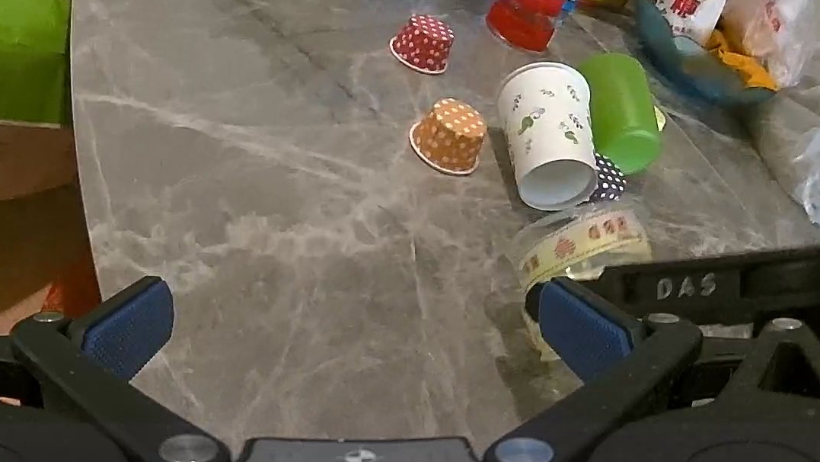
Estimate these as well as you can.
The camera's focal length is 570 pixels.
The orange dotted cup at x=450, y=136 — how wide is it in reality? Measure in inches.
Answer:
about 1.9 inches
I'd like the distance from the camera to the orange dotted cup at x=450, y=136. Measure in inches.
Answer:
about 13.7 inches
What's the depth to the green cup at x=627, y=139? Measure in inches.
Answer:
about 15.7 inches
